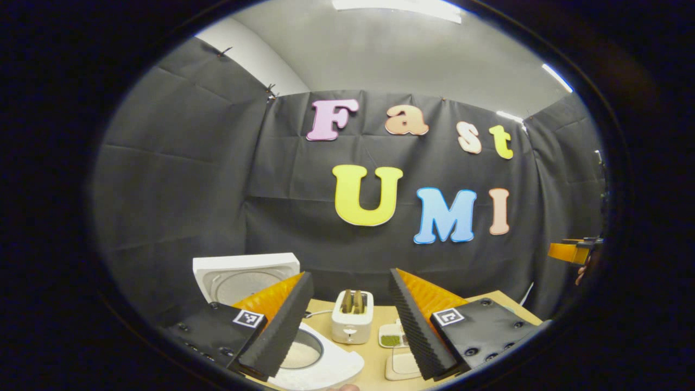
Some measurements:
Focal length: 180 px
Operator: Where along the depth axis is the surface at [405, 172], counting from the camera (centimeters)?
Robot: Around 86.3 centimeters.
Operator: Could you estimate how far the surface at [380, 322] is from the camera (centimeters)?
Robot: 57.8 centimeters, roughly.
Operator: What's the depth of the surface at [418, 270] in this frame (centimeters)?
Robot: Roughly 80.2 centimeters from the viewpoint.
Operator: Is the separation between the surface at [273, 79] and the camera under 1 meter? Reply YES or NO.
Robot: NO
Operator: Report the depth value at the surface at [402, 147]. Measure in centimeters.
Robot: Its depth is about 87.7 centimeters.
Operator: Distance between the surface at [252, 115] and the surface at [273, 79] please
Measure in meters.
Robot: Approximately 1.115 meters.
